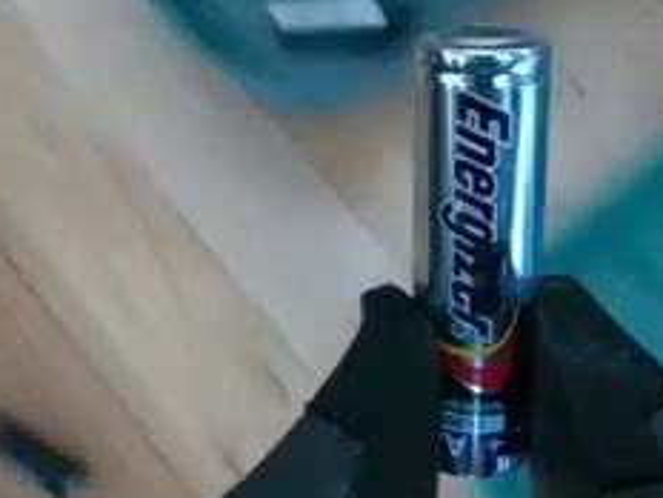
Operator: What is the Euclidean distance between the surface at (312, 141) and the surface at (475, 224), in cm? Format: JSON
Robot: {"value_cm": 22.3}
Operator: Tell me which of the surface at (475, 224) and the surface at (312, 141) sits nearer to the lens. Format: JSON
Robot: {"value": "surface at (475, 224)"}
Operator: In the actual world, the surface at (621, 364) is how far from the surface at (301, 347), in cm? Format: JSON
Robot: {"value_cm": 22.4}
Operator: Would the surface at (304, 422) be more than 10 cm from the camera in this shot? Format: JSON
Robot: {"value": false}
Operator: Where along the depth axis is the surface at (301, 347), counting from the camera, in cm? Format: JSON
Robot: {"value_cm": 30.4}
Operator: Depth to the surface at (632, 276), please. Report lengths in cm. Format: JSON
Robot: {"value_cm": 29.5}
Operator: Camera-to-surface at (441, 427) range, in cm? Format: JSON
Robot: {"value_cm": 9.0}
